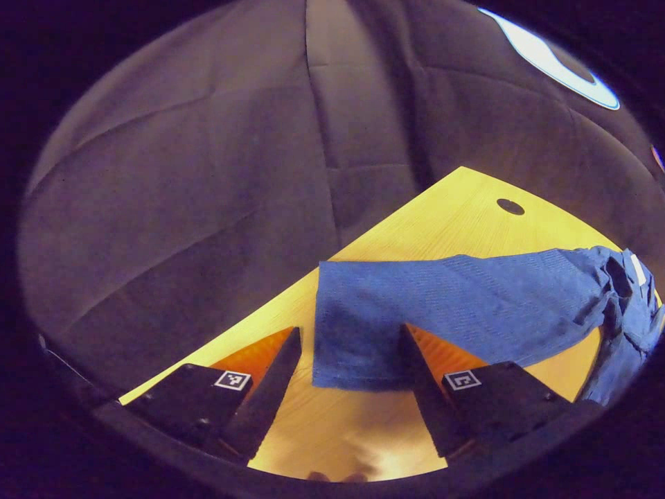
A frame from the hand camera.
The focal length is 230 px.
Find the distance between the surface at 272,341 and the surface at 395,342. The distance is about 0.089m.
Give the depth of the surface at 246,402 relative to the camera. It's 0.059m away.
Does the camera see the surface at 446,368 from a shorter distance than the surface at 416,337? yes
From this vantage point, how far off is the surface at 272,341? Looks like 0.124m.
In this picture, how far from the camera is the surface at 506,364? That's 0.063m.
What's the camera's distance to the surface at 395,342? Around 0.147m.
